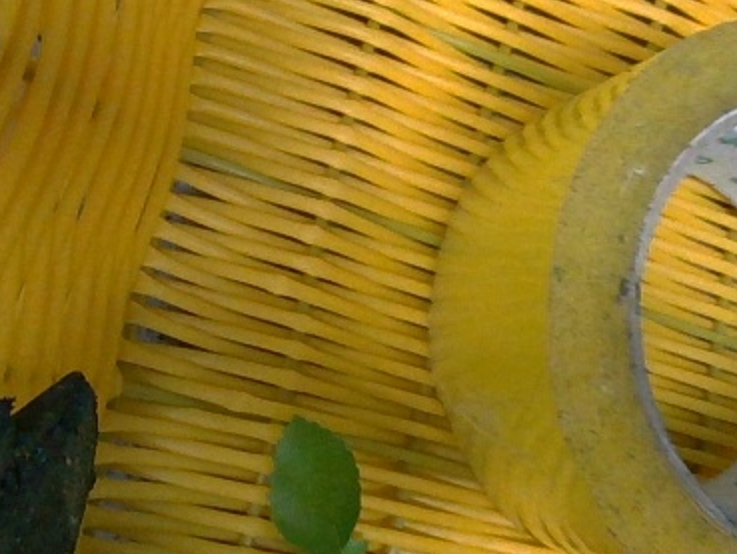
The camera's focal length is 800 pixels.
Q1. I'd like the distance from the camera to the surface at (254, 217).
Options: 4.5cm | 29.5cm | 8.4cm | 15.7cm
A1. 15.7cm

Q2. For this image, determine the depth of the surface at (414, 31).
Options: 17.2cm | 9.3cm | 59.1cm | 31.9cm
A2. 17.2cm

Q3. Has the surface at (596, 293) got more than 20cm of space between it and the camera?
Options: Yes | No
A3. No

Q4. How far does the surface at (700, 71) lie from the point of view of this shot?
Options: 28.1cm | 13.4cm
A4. 13.4cm

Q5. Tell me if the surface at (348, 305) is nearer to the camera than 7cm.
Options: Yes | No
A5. No

